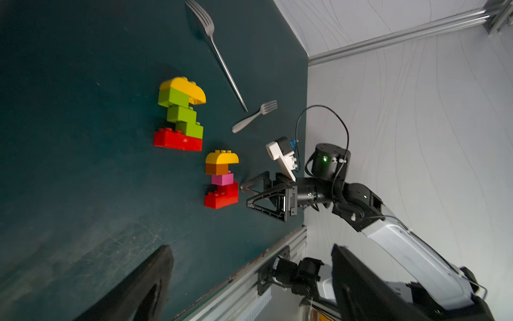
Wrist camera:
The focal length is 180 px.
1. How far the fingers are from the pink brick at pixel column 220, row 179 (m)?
0.256 meters from the fingertips.
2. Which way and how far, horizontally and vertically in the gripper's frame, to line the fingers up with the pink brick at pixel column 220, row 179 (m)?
Go 0.064 meters to the left and 0.107 meters down.
